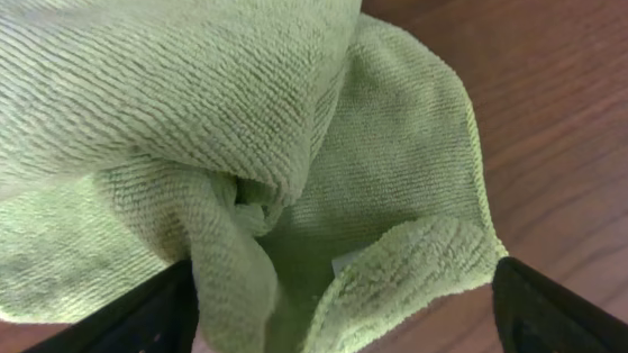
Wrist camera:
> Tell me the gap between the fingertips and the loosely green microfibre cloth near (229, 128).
about 0.050 metres
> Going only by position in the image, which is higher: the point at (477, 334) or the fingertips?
the fingertips
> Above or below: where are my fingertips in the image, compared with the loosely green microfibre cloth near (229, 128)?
below
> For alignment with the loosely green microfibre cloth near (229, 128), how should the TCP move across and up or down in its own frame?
left by 0.028 metres, up by 0.038 metres
